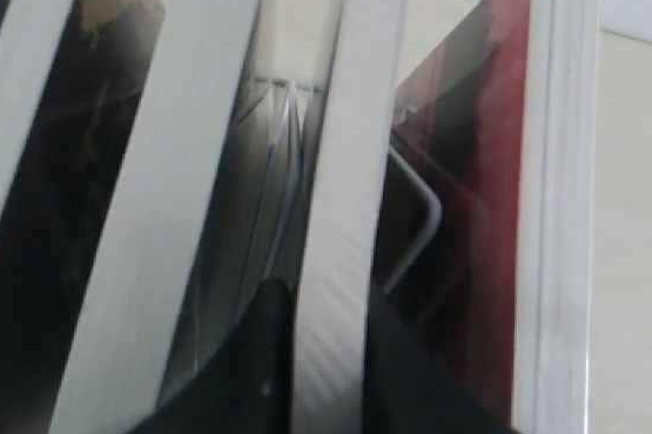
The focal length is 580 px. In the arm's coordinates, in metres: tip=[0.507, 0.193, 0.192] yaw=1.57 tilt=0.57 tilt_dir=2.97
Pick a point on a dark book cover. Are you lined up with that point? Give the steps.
Dark book cover: pixel (19, 329)
Going straight down, the gripper lands at: (318, 320)
Error right in the picture ≈ -0.060 m
Error up in the picture ≈ -0.003 m
Picture right, in the arm's axes = (cos(yaw), sin(yaw)) = (cos(1.57), sin(1.57)) = (0.001, 1.000)
Picture up, in the arm's axes = (-sin(yaw), cos(yaw)) = (-1.000, 0.001)
Move = error right × picture right + error up × picture up = -0.060 × (0.001, 1.000) + (-0.003) × (-1.000, 0.001) = (0.003, -0.060) m
New position = tip + move = (0.507, 0.193) + (0.003, -0.060) = (0.510, 0.133) m
Length of the move = √(0.003² + (-0.060)²) = 0.060 m
Lined up (within 0.02 m)? 0.060 ≥ 0.02, so no
